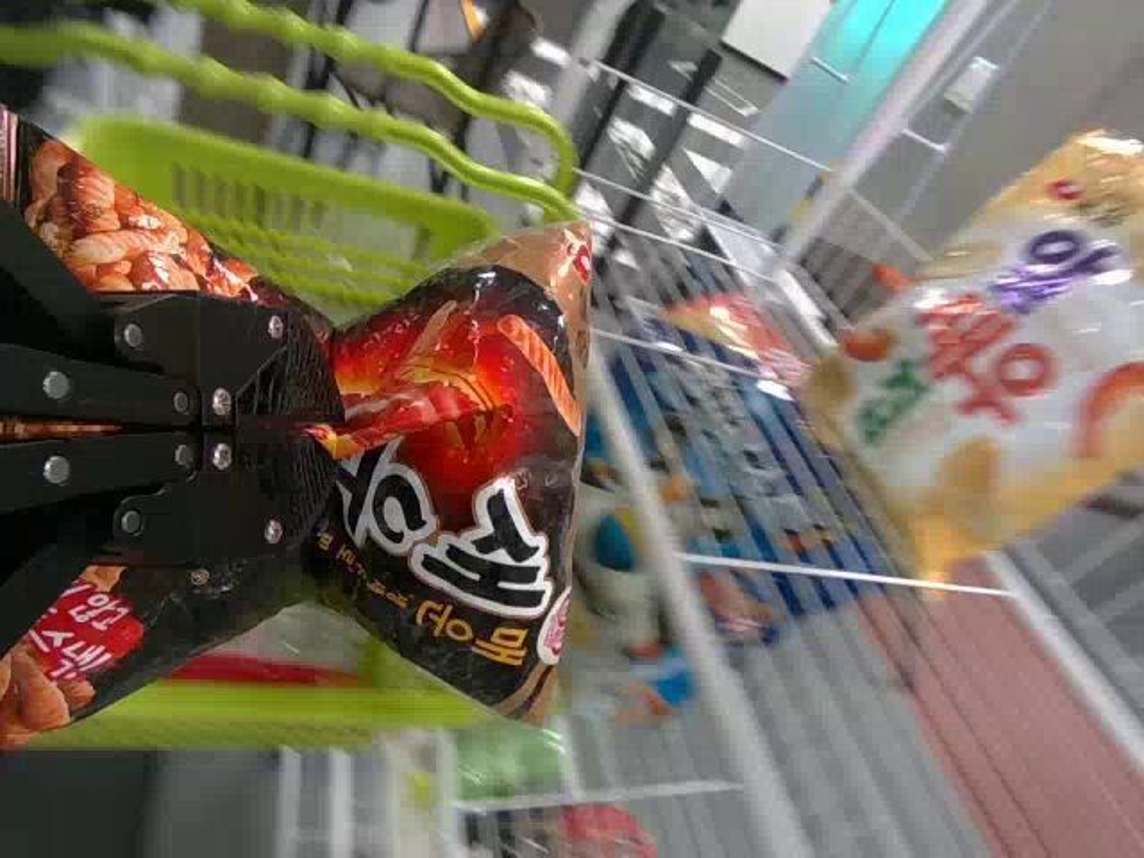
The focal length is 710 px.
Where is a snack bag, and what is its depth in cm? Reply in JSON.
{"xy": [984, 401], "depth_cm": 35.7}
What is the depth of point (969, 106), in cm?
173.2
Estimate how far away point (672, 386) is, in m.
0.533
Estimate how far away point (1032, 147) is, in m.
1.639
